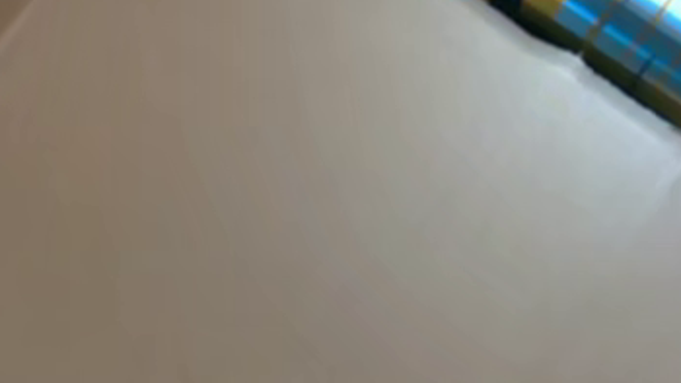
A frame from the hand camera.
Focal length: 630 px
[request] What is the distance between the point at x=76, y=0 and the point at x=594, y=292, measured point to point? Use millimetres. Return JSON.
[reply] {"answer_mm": 640}
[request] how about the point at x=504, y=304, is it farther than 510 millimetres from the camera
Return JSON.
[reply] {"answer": true}
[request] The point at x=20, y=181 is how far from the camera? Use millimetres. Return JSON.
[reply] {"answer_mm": 661}
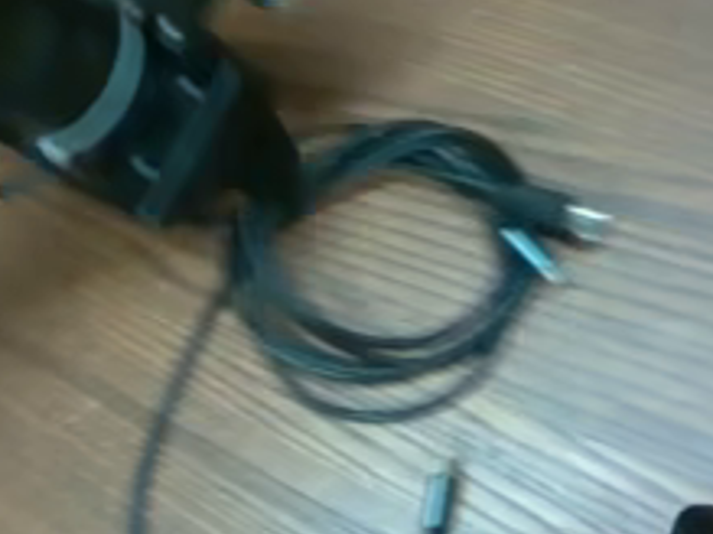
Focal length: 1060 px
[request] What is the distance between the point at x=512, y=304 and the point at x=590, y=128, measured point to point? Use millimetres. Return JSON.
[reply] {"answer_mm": 86}
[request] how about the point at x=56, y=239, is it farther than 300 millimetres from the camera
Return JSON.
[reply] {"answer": true}
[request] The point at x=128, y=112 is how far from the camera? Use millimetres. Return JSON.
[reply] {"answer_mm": 335}
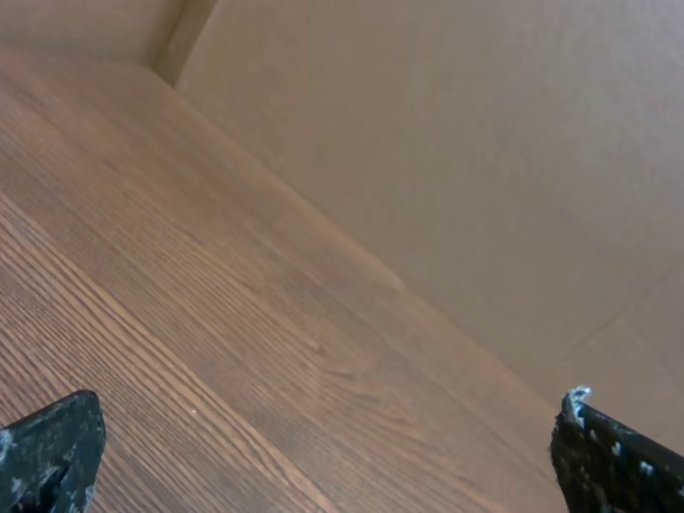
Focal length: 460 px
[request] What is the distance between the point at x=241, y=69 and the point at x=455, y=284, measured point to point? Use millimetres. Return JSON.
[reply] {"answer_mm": 425}
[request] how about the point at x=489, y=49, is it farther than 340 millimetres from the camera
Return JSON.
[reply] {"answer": true}
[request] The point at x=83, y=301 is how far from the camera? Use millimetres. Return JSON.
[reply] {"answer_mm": 303}
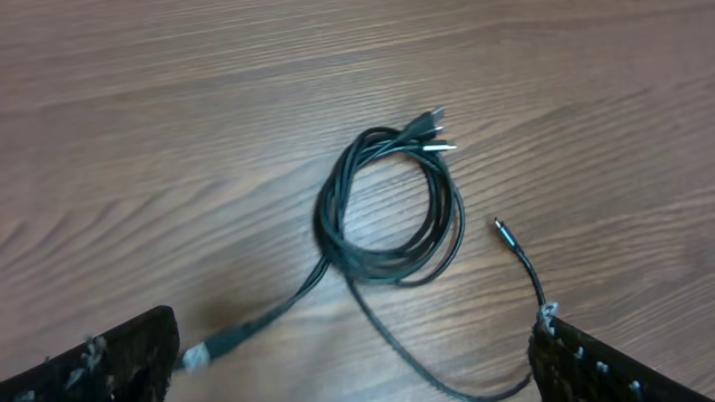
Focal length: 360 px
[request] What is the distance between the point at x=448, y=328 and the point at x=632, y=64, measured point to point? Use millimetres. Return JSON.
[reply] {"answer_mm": 355}
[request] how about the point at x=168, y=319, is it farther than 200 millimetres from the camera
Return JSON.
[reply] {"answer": false}
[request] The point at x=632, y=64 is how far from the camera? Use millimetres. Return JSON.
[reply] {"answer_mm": 395}
